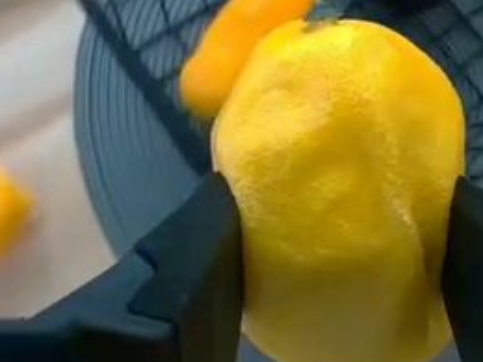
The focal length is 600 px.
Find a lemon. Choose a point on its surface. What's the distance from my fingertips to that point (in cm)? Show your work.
Where the fingertips would meet: pixel (351, 205), depth ≈ 11.0 cm
Lemon: pixel (339, 197), depth ≈ 9.0 cm
Ahead = object depth - fingertip depth = 9.0 - 11.0 = -2.0 cm
Right of the fingertips ≈ -0.4 cm
Down from the fingertips ≈ -0.5 cm
Distance = √(ahead² + right² + down²) = √((-2.0)² + (-0.4)² + (-0.5)²) = 2.1 cm
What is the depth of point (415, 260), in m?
0.091
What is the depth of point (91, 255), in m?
0.327
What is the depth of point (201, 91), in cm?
32.5
